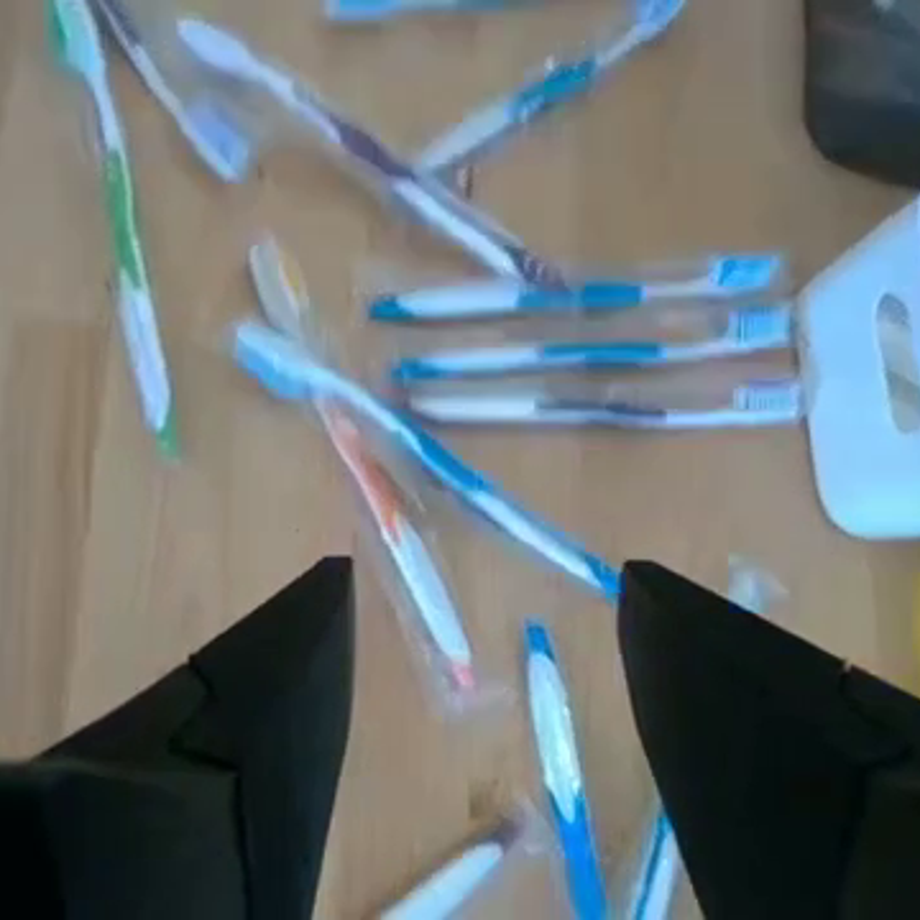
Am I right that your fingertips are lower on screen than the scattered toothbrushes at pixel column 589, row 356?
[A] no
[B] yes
B
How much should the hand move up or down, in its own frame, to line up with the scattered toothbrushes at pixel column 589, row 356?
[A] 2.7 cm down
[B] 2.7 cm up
A
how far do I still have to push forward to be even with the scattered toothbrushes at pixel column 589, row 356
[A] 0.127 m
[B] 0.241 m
B
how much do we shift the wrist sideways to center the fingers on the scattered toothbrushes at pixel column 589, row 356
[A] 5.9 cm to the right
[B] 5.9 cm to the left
A
